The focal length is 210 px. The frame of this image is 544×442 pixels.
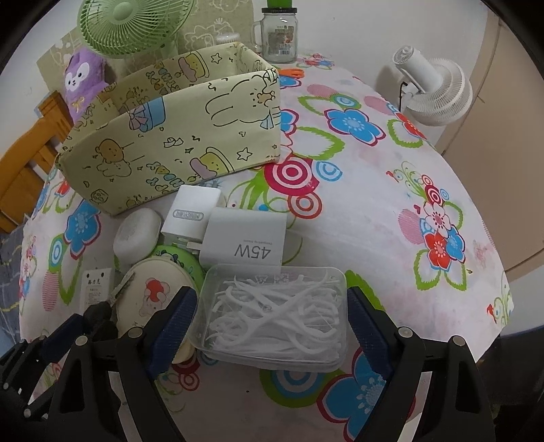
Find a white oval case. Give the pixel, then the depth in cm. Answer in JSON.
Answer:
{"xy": [135, 234], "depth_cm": 14.9}

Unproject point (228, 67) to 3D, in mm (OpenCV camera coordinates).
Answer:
(-55, -215, 204)

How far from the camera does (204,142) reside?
150mm

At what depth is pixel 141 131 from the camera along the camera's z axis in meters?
0.116

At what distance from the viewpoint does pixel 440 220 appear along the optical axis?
6.70 inches

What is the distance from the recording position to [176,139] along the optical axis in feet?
0.446

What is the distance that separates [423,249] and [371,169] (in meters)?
0.099

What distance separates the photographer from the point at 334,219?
0.174 meters

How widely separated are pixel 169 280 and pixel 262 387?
102mm

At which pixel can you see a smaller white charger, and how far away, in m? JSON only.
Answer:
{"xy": [190, 212], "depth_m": 0.153}

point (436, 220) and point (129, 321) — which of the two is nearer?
point (129, 321)

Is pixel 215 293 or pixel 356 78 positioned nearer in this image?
pixel 215 293

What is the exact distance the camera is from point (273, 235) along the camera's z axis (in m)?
0.140

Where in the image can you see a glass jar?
(279,34)

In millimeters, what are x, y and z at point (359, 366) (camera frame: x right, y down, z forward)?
(65, 98, 121)

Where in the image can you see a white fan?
[432, 88]

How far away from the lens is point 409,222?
0.556ft

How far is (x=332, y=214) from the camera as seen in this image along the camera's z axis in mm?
176

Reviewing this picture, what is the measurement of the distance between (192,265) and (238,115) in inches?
4.67

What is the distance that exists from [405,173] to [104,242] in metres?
0.341

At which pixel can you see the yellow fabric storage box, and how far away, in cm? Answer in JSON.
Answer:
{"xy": [177, 143], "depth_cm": 14.0}

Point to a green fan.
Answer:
(125,24)

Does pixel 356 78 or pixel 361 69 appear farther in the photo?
pixel 361 69
